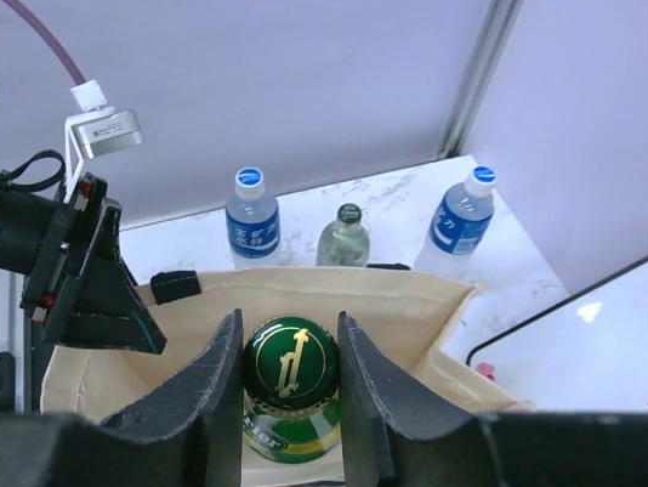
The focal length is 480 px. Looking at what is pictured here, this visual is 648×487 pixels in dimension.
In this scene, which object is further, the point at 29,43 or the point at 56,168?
the point at 56,168

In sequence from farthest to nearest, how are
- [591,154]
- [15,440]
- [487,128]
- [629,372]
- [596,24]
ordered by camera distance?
[487,128] > [591,154] > [596,24] > [629,372] > [15,440]

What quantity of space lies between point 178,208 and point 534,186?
0.558 m

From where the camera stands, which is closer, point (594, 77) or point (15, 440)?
point (15, 440)

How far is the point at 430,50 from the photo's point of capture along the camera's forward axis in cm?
70.6

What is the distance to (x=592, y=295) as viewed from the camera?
0.516m

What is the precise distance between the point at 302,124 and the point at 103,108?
0.452m

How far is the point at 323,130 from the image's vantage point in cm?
76.1

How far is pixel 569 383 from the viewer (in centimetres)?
50.9

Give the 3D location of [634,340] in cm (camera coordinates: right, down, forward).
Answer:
(30.9, 9.7, 48.0)

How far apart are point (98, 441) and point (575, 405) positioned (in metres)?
0.568

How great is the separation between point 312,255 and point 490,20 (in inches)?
16.41

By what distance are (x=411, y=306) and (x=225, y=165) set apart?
44.2cm

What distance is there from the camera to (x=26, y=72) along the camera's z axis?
20.80 inches

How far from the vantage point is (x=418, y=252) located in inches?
28.41

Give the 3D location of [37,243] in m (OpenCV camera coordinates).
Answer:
(-0.184, 0.000, 0.294)

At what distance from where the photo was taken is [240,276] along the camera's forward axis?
387mm

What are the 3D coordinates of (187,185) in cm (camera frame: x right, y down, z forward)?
(-21.9, -9.3, 75.4)

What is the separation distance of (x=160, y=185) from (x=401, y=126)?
0.407 metres

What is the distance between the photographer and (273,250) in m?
0.586

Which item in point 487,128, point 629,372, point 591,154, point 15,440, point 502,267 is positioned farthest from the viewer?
point 487,128

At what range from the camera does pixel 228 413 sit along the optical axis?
0.074 meters

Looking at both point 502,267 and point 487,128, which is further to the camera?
point 487,128
